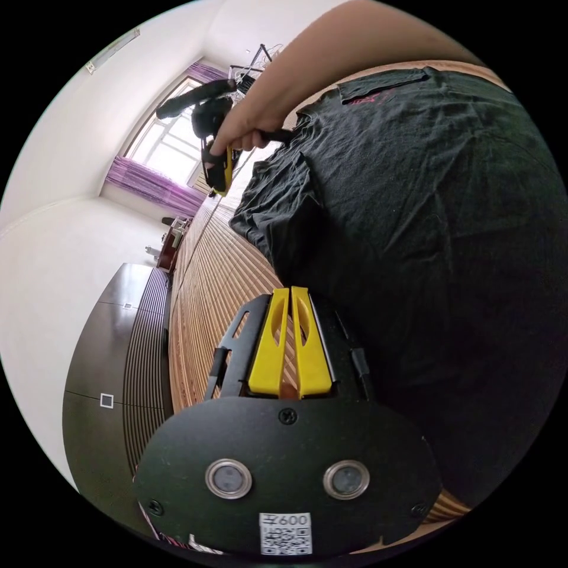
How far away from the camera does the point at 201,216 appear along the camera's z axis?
1295mm

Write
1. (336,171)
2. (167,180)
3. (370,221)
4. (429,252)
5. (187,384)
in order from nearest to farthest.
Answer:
(429,252) < (370,221) < (336,171) < (187,384) < (167,180)

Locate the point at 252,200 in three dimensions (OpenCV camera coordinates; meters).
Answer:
(-0.096, -0.251, 0.423)

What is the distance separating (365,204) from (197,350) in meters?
0.553

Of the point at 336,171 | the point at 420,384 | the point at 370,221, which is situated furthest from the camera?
the point at 336,171

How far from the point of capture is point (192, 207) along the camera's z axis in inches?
168.50

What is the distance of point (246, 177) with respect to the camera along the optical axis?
60.9 centimetres

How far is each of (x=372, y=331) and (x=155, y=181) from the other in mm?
5807

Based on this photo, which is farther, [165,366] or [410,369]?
[165,366]

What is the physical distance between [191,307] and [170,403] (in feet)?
2.807

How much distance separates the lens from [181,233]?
7.298 ft

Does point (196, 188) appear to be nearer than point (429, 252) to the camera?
No

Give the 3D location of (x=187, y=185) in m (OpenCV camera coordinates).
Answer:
(-3.048, -3.184, 3.965)

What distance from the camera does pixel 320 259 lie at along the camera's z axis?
0.223 meters

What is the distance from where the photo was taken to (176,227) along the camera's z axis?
7.662 ft

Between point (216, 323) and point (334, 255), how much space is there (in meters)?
0.335

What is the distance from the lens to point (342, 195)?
220mm

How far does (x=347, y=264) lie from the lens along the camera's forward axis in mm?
193

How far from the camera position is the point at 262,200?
402 mm

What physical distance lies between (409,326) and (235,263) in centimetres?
40.2

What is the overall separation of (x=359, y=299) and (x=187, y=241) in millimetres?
1878

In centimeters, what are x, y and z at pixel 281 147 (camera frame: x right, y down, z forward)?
(-2.0, -48.8, 45.1)

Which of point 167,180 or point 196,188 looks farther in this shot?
point 196,188
